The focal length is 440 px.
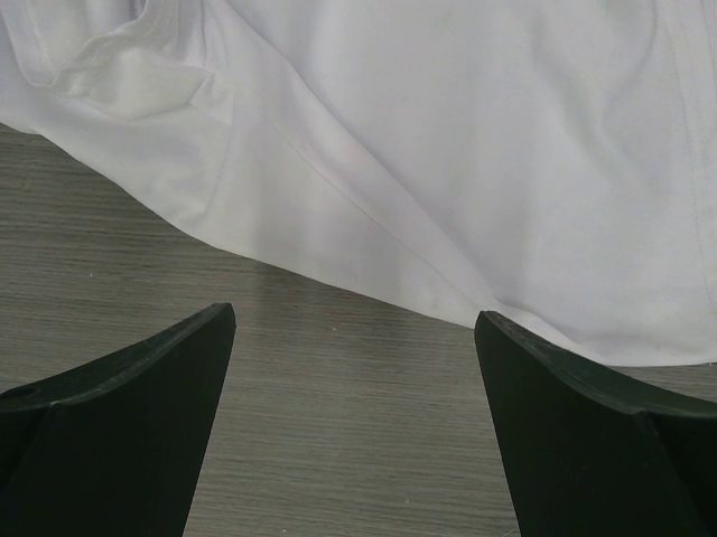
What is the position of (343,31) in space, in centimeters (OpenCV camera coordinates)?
(-0.9, -12.9, 23.8)

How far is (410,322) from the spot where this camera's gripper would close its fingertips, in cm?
10.6

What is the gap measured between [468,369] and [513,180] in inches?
4.31

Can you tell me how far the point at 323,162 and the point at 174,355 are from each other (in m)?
0.16

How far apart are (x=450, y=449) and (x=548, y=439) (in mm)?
176

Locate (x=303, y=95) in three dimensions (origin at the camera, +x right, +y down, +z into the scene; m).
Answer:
(-0.032, -0.095, 0.241)

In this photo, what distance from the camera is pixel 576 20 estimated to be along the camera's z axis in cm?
23.6

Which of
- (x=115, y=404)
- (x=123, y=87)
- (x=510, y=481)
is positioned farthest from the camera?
(x=123, y=87)

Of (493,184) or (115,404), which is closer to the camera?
(115,404)

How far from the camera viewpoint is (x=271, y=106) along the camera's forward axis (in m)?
0.24

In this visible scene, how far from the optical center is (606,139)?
0.24 meters

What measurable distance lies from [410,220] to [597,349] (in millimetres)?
129

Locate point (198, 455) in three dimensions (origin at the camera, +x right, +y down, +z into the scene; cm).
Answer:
(-4.5, 5.2, 12.0)

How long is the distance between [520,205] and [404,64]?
10.0 centimetres

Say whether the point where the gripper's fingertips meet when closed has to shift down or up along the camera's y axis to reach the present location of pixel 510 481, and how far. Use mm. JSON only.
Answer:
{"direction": "down", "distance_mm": 39}

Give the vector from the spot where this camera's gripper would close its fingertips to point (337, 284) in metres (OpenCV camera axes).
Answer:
(-0.010, -0.008, 0.099)

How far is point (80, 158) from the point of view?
0.24 metres

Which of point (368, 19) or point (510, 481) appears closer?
point (510, 481)

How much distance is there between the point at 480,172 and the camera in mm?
243

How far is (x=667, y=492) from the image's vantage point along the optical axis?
61 mm

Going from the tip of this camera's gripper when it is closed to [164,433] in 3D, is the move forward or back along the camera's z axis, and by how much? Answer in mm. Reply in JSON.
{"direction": "back", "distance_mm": 51}

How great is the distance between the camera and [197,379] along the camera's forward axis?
0.12 metres

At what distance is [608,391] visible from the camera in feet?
0.26

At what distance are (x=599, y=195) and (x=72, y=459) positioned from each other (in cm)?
25.9

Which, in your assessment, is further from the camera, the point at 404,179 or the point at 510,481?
the point at 404,179

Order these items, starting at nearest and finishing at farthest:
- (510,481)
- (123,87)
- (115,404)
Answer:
(115,404) → (510,481) → (123,87)

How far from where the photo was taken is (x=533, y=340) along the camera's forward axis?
111 millimetres
